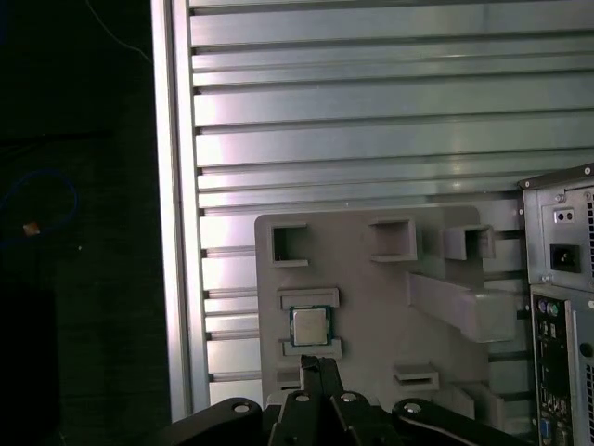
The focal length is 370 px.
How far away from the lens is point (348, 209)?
0.360 m

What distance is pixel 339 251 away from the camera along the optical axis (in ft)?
1.153

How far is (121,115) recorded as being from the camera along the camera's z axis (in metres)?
1.214

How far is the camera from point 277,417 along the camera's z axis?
110mm

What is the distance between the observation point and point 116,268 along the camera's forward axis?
1202mm

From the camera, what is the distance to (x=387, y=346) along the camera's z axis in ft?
1.147

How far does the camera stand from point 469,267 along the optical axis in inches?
13.99

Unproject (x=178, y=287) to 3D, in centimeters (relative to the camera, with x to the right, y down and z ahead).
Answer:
(-11.5, 5.8, 35.4)

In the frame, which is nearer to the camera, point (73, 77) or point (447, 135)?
point (447, 135)

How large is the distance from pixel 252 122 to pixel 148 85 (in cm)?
103.6

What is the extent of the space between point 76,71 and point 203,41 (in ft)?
3.692

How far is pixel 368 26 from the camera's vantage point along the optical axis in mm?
366

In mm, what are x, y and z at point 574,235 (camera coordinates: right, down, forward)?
(239, 7, 312)

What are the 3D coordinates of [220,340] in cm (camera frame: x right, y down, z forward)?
(-7.4, 10.9, 35.4)

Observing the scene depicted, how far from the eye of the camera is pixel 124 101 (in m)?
1.216

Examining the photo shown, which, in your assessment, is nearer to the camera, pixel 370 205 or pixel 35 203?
pixel 370 205

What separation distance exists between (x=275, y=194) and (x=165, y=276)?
13.2 centimetres

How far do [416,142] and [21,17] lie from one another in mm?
1484

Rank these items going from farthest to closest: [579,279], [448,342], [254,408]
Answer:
[448,342], [579,279], [254,408]

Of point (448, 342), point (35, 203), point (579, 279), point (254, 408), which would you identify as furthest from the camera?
point (35, 203)

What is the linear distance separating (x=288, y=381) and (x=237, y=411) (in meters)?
0.256

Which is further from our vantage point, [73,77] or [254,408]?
[73,77]

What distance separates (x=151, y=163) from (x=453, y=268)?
1.095m
